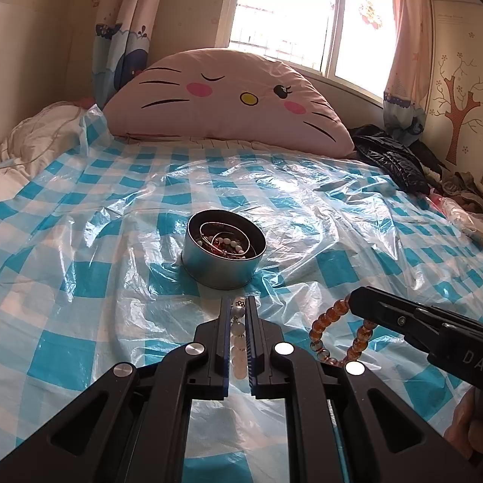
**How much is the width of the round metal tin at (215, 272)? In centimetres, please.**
8.7cm

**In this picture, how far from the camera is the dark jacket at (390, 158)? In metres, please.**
0.843m

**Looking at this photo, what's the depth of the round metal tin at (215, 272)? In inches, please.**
9.9in

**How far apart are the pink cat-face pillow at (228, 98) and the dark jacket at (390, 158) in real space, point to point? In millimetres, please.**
768mm

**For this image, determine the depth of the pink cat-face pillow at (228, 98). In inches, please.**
30.0in

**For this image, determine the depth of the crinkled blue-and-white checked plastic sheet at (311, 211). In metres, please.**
0.442m

